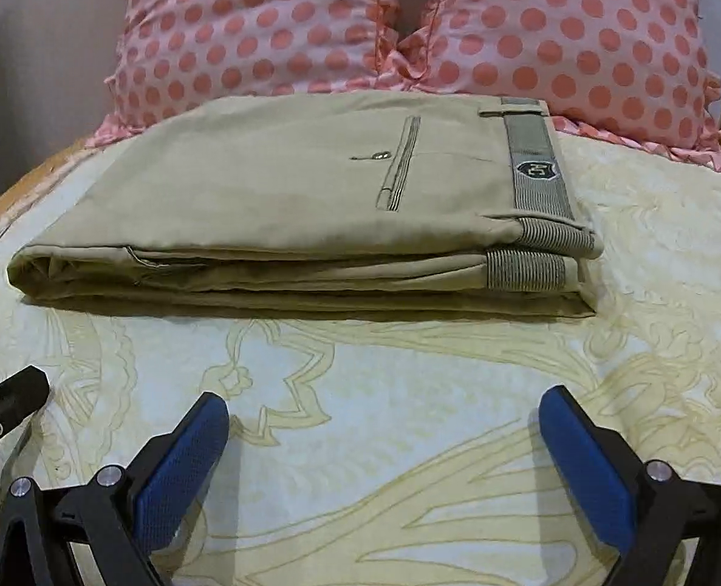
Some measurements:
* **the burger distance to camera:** Not in frame.
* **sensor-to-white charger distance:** No white charger in view.
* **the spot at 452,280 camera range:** 13.4 cm.
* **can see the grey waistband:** Yes.
